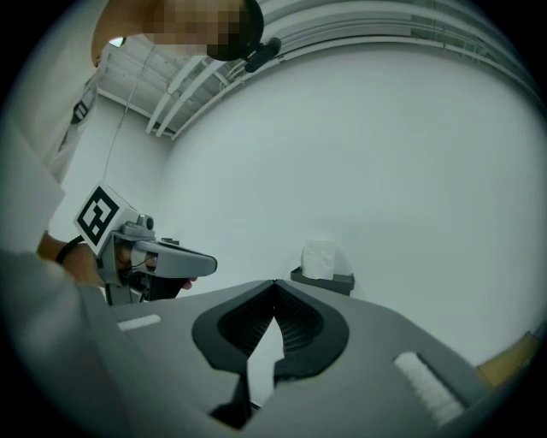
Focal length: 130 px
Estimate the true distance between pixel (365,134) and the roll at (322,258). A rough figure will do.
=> 48 centimetres
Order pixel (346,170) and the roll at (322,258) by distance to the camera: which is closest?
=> the roll at (322,258)
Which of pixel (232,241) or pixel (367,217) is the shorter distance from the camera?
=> pixel (367,217)
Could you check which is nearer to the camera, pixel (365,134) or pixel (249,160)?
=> pixel (365,134)
